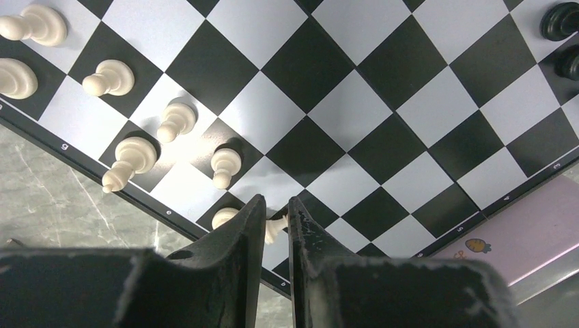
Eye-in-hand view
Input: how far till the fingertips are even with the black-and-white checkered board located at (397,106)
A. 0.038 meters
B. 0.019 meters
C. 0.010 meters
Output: A.
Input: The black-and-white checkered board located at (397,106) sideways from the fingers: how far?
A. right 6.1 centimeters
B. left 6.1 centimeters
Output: A.
